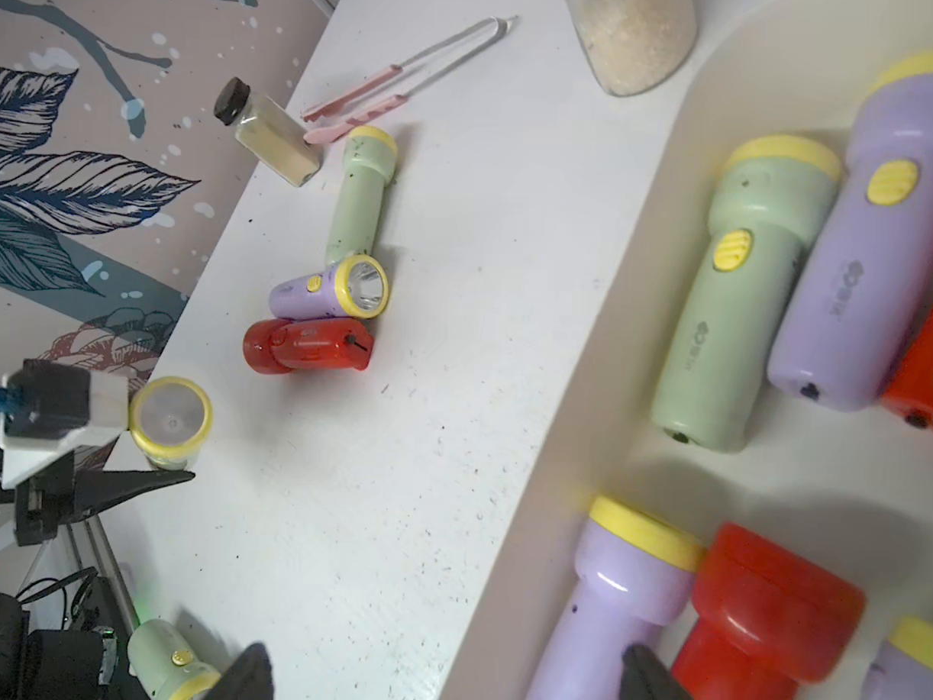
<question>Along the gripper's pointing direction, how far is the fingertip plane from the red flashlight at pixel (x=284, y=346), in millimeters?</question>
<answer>315</answer>
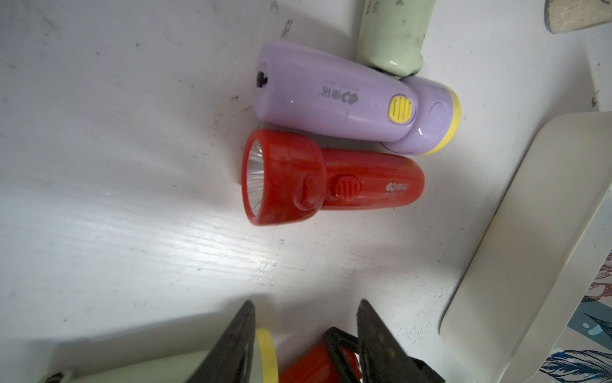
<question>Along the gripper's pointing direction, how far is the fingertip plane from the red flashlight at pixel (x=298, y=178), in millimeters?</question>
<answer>25</answer>
